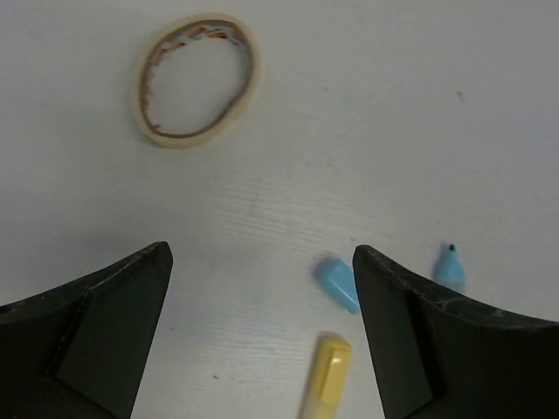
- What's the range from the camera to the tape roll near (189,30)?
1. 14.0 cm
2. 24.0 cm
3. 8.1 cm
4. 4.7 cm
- 2
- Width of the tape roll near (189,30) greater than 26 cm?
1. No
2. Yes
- 1
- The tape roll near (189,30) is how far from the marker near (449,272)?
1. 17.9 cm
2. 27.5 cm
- 2
